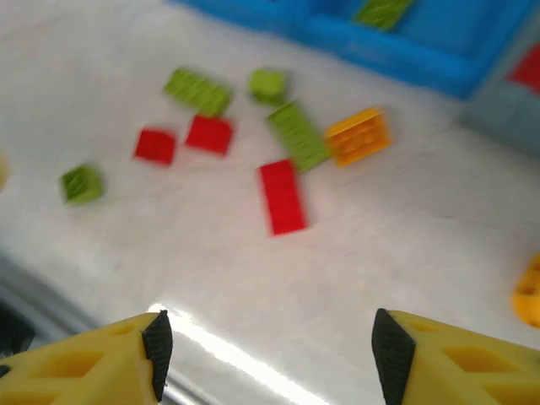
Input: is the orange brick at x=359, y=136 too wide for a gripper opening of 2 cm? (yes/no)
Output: Yes
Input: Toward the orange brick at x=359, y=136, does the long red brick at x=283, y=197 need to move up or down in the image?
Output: Up
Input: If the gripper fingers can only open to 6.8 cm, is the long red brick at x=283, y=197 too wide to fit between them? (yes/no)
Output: No
